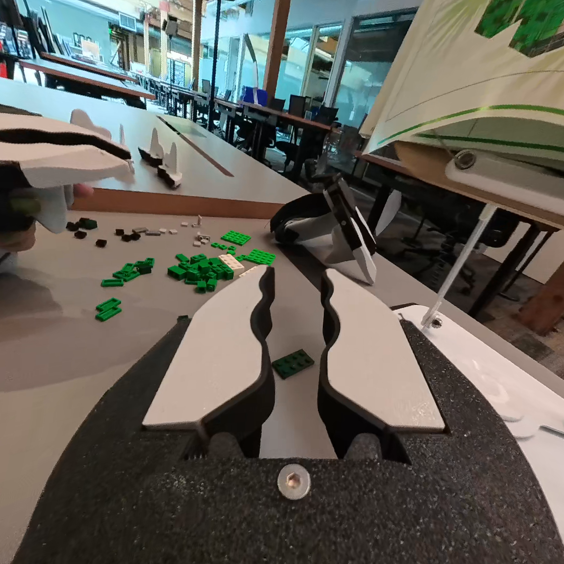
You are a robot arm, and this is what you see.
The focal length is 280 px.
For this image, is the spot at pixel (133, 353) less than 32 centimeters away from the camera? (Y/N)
Y

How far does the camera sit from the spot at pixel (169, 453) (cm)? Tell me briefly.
From where the picture was taken, the spot at pixel (169, 453) is about 6 centimeters away.

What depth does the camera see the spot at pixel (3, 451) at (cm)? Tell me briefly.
The spot at pixel (3, 451) is at a depth of 14 centimeters.

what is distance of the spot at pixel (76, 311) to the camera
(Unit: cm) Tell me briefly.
From the viewpoint of this photo, the spot at pixel (76, 311) is 22 centimeters away.

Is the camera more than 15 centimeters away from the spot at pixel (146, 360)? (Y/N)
N

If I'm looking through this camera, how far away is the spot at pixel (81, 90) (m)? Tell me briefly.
From where the picture was taken, the spot at pixel (81, 90) is about 2.17 meters away.

